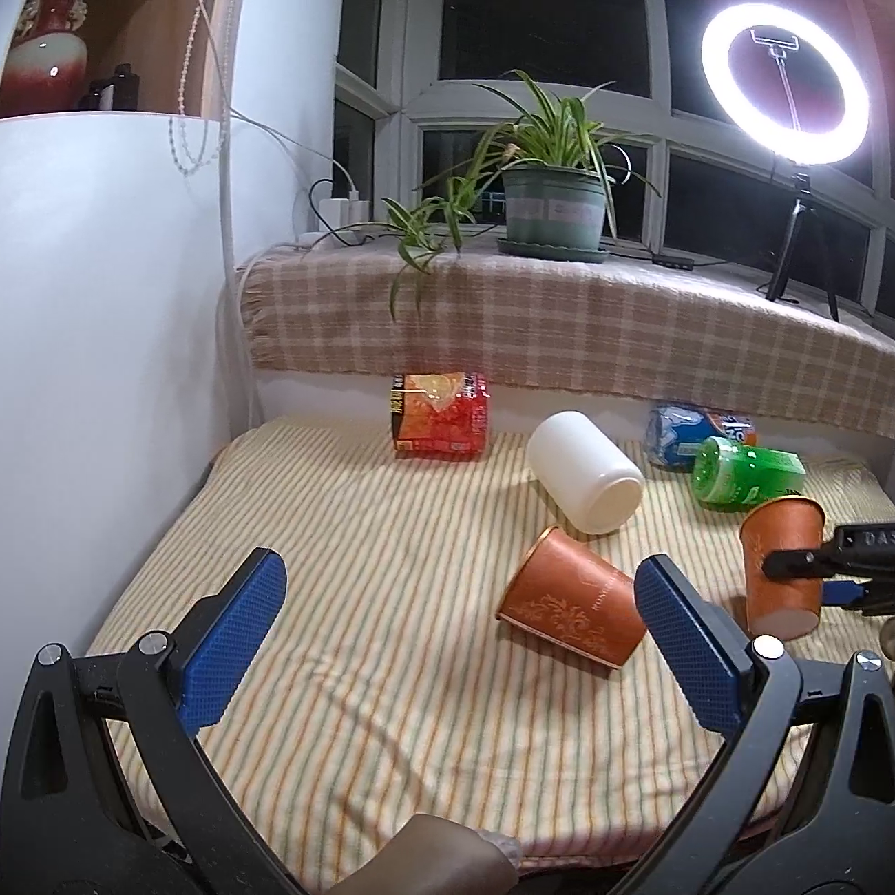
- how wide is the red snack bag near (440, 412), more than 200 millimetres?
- no
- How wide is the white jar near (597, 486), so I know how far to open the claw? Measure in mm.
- around 68 millimetres
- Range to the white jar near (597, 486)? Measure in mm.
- around 310 millimetres
